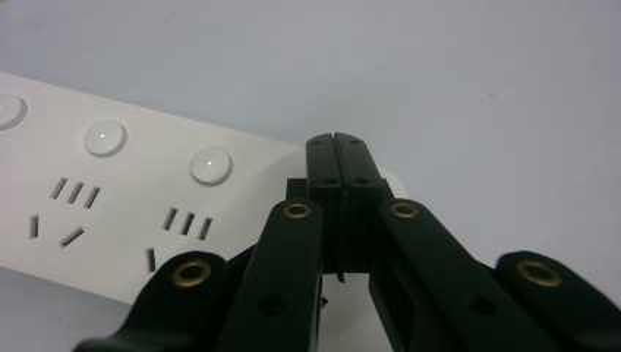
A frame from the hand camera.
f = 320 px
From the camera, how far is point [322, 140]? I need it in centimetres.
From where the picture was taken, point [322, 140] is about 10.9 cm away.

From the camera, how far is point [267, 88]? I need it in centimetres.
From where the picture was taken, point [267, 88] is about 17.0 cm away.

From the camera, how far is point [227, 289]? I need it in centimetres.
From where the picture was taken, point [227, 289] is about 6.1 cm away.

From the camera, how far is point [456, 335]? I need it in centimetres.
From where the picture was taken, point [456, 335] is about 4.7 cm away.

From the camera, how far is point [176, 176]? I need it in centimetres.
From where the picture was taken, point [176, 176] is about 11.7 cm away.

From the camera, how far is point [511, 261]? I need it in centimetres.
From where the picture was taken, point [511, 261] is about 6.2 cm away.

